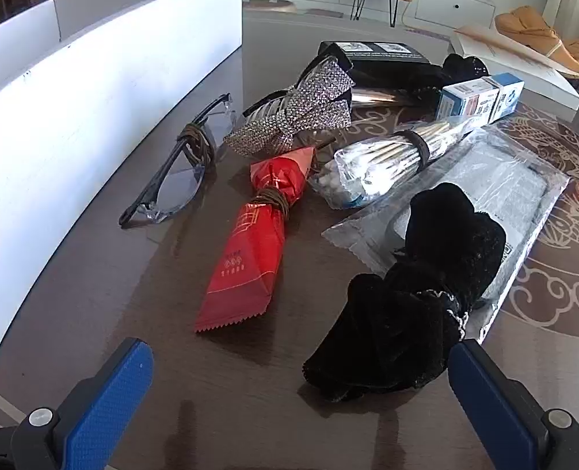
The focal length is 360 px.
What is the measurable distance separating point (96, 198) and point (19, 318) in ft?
0.314

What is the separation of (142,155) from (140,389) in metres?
0.191

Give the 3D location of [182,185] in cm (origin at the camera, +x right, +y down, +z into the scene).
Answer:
(-6.9, -3.2, 22.1)

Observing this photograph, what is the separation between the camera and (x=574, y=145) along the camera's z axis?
1.003 ft

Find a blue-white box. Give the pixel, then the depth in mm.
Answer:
(479, 98), 259 mm

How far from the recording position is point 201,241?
0.627 ft

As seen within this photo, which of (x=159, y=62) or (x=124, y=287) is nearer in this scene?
(x=124, y=287)

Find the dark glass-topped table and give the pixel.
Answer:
[249, 417]

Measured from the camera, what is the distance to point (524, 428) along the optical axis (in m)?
0.059

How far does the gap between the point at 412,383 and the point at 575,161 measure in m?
0.328

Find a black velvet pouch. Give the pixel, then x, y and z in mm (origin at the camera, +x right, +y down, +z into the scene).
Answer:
[410,297], at (45, 23, 125)

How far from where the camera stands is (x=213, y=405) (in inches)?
5.26

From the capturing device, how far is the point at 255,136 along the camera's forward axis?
8.38 inches

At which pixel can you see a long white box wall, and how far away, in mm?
(19, 141), 134 mm

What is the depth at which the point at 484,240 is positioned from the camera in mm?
136

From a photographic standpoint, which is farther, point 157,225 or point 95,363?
point 157,225

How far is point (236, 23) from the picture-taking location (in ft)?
1.203

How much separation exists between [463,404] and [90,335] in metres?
0.163

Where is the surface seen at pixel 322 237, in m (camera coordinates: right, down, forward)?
(0.018, 0.001, 0.196)

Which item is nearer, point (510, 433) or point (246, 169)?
point (510, 433)

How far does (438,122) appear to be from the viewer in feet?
0.791

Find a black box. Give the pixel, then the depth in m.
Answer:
(376,52), 0.313 m

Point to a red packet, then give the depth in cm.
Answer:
[249,256], 15.4 cm
